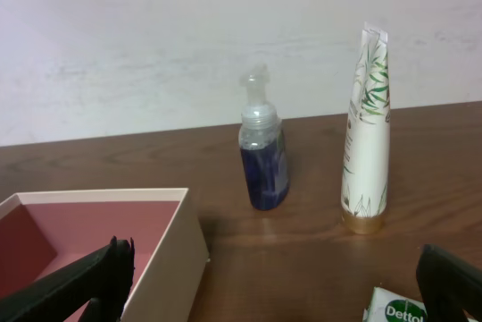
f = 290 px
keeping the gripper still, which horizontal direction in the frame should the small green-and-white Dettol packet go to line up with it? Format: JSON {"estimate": "left"}
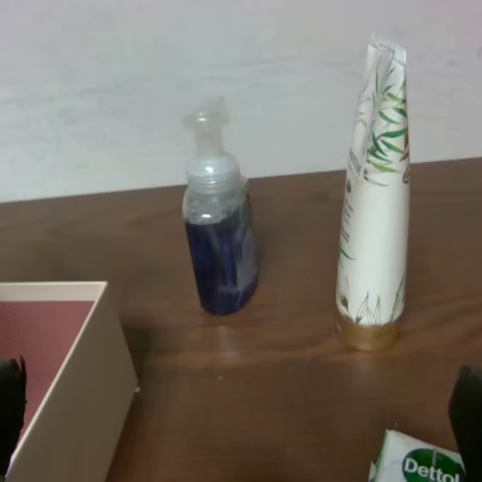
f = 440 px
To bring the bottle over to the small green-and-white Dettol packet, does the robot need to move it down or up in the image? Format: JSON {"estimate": "down"}
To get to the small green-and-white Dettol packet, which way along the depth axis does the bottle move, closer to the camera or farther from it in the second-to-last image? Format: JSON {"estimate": "closer"}
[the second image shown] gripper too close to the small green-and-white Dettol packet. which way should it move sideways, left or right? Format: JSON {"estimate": "left"}
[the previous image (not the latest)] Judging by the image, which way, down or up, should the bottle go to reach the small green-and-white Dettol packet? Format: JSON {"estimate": "down"}
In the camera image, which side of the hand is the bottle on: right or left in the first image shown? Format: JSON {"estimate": "left"}
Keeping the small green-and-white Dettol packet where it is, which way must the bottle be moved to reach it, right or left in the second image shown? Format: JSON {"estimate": "right"}
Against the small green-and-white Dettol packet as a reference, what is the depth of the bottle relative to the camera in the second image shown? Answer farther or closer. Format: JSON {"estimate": "farther"}
